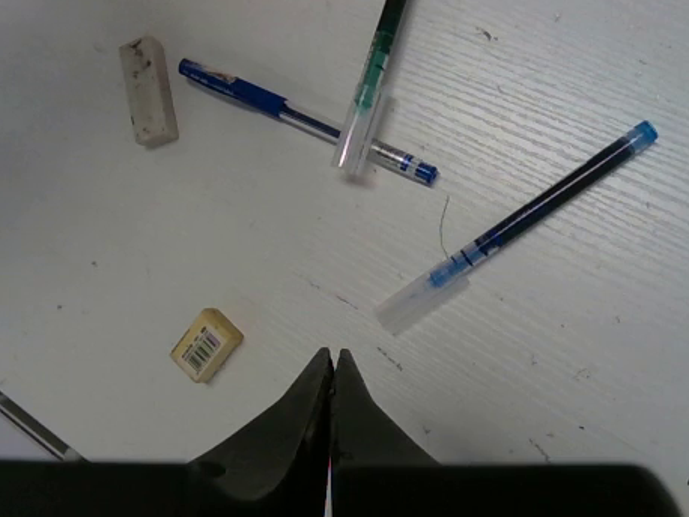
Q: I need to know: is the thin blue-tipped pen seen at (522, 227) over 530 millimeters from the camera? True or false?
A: false
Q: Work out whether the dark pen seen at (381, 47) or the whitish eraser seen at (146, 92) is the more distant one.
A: whitish eraser
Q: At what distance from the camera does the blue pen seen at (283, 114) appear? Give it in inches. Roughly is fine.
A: 12
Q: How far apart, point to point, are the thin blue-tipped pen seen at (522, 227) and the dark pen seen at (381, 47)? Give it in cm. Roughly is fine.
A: 10
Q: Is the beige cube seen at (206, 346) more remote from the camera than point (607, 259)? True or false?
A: true
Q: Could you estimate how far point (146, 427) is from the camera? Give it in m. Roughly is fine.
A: 0.32
